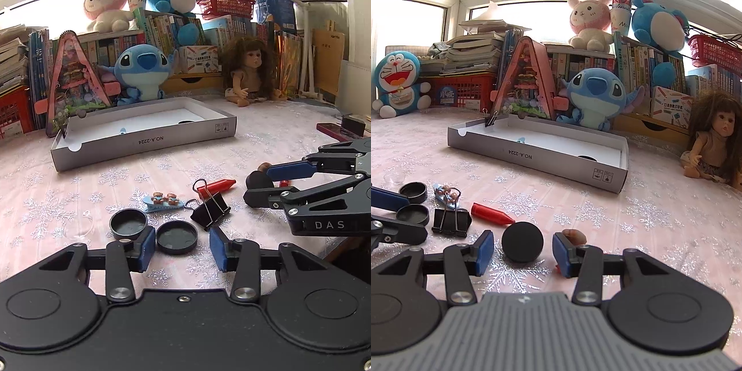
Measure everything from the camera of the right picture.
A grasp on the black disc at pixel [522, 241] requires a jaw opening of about 3 cm.
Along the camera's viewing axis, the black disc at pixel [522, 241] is 15 cm out.
